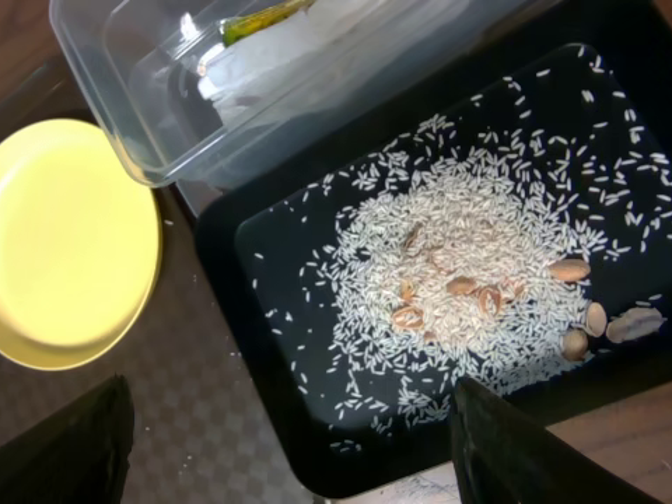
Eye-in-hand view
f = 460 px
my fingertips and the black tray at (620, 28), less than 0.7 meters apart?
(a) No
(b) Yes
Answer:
b
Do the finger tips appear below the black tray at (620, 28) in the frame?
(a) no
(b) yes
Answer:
b
